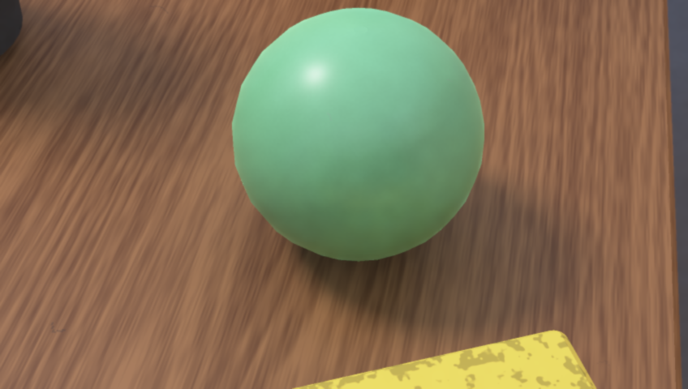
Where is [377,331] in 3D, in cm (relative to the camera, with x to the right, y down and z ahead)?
(0.9, 3.6, 29.7)

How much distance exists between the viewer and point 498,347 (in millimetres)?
262

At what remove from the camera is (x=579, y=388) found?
0.25m

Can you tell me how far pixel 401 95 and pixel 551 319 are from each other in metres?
0.07

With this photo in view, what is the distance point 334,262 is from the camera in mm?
316

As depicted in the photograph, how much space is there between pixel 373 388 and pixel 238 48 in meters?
0.17

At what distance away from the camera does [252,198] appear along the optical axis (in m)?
0.30

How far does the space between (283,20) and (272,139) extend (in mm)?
134

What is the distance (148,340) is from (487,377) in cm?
9.1

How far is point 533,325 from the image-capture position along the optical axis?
29.9cm

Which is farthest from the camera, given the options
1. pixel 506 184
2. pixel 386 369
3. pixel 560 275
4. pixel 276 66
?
pixel 506 184

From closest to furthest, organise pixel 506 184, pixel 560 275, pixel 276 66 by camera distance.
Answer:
1. pixel 276 66
2. pixel 560 275
3. pixel 506 184

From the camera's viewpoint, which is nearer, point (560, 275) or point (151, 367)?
point (151, 367)

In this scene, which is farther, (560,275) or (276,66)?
(560,275)

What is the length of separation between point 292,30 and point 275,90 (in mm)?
22

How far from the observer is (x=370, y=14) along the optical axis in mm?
289

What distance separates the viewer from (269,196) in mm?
286

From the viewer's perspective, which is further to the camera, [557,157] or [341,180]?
[557,157]

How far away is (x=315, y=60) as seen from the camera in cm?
27.7

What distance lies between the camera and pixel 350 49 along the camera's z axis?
27.7cm

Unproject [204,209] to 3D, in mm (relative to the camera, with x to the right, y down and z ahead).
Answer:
(-40, 4, 331)

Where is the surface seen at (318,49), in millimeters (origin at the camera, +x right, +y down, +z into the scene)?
(-6, -35, 279)

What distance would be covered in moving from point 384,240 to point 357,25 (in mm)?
54
